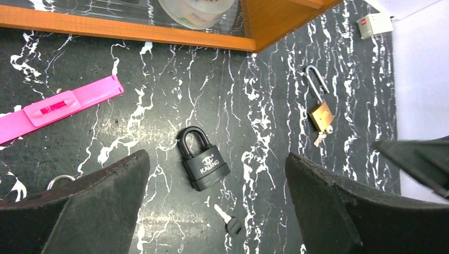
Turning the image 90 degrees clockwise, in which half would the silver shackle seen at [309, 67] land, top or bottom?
Bottom.
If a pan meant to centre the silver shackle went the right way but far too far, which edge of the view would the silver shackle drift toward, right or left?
Left.
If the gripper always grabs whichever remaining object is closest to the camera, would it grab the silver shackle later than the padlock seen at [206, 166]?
Yes.
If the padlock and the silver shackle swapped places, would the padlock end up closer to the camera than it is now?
No.
